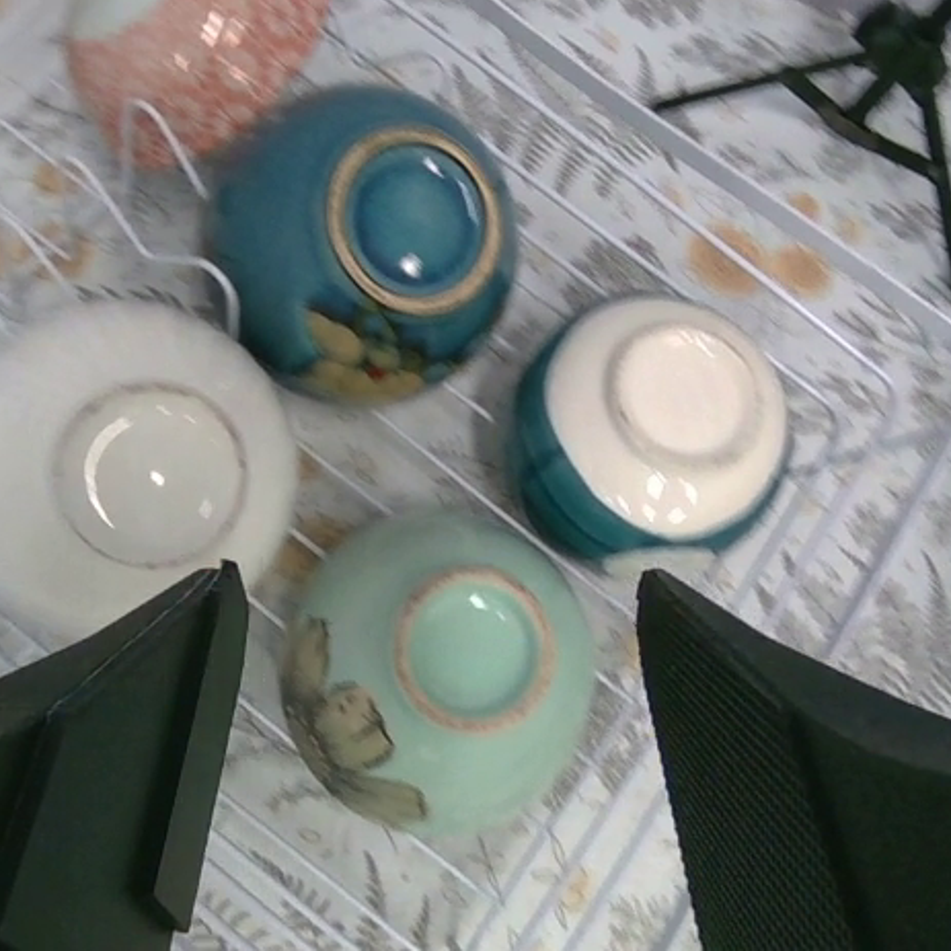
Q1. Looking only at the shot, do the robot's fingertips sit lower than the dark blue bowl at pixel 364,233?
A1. Yep.

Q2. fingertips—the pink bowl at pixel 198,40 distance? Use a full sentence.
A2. The pink bowl at pixel 198,40 lies roughly 10 inches from the fingertips.

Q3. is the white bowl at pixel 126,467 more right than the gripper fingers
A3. nope

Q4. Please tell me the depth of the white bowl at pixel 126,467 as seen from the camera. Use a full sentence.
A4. Relative to the camera, the white bowl at pixel 126,467 sits at a depth of 10 inches.

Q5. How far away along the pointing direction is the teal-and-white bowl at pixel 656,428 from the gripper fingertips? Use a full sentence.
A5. The approach-axis offset between the TCP and the teal-and-white bowl at pixel 656,428 is 5 inches.

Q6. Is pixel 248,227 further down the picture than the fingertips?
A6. Nope.

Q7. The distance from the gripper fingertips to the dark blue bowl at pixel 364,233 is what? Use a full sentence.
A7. Measured from the fingertips, the dark blue bowl at pixel 364,233 is 7 inches away.

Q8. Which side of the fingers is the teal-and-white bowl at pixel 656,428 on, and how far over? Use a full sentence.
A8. The horizontal offset in the image from the tool tip to the teal-and-white bowl at pixel 656,428 is 3 inches to the right.

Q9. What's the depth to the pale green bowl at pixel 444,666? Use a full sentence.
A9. Measured from the camera, the pale green bowl at pixel 444,666 is 11 inches away.

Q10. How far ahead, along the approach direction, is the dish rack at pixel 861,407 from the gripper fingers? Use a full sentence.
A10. Counting only the direction the gripper points, the dish rack is ahead of the jaw tips by 9 inches.

